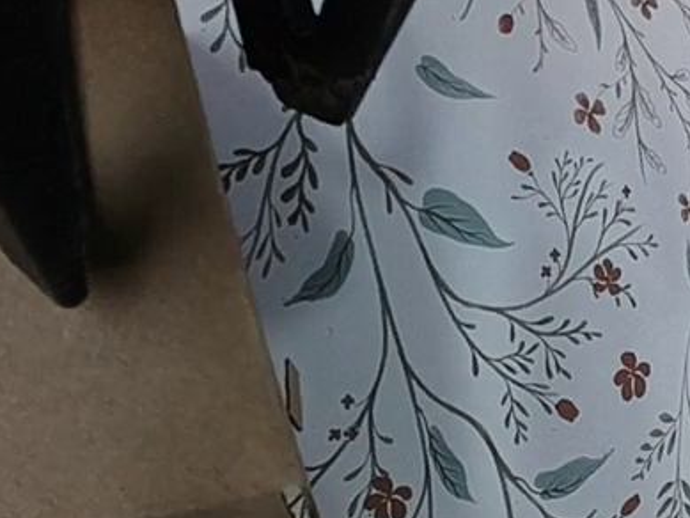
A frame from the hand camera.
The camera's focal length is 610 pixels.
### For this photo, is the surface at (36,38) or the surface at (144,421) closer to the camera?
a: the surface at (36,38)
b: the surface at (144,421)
a

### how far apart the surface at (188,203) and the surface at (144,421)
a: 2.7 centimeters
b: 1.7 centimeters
a

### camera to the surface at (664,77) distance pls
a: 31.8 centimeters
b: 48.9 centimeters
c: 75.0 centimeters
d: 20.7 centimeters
d

